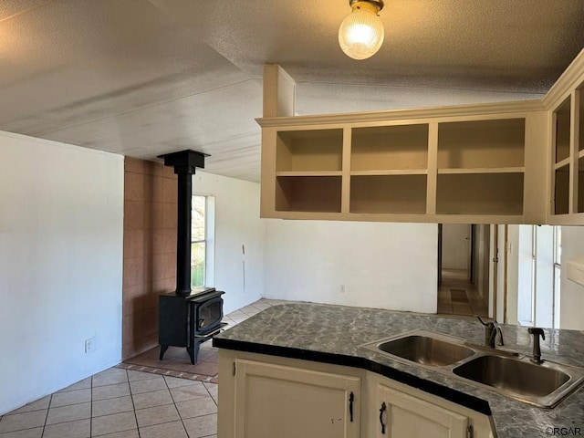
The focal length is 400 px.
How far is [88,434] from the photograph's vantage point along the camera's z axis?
264 centimetres

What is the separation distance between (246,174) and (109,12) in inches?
170

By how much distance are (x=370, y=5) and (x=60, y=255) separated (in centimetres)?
306

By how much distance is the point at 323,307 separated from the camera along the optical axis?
2.61 meters

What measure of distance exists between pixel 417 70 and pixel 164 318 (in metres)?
3.24

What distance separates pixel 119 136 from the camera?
334cm

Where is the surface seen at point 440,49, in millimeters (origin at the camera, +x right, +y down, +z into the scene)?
(648, -740, 1742)

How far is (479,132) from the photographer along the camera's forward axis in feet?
7.06

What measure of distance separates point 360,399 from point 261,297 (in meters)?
5.43

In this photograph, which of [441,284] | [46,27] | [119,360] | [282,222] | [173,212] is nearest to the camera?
[46,27]

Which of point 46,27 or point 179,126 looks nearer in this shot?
point 46,27

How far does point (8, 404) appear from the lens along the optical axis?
2.87m

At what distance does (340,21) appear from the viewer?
1.59 meters

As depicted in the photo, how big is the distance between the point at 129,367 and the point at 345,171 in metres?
3.06

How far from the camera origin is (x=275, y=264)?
7039 mm

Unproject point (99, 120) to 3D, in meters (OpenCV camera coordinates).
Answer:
(-1.42, -0.72, 2.93)

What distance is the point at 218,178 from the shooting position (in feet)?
18.4

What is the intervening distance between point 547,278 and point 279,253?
4.33m

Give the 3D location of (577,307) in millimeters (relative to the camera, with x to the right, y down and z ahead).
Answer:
(1718, 536, 2402)

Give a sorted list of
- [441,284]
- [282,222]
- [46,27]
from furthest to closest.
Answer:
[441,284] → [282,222] → [46,27]

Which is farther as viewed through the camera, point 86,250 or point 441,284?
point 441,284

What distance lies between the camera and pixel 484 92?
7.49 ft
